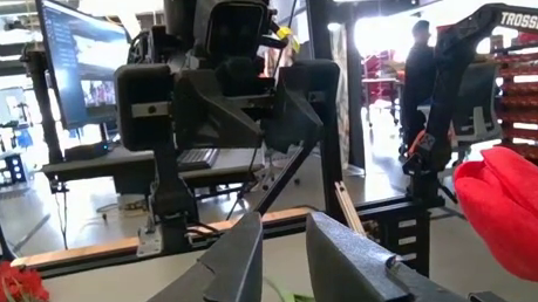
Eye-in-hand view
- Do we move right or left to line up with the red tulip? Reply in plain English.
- Right, I think.
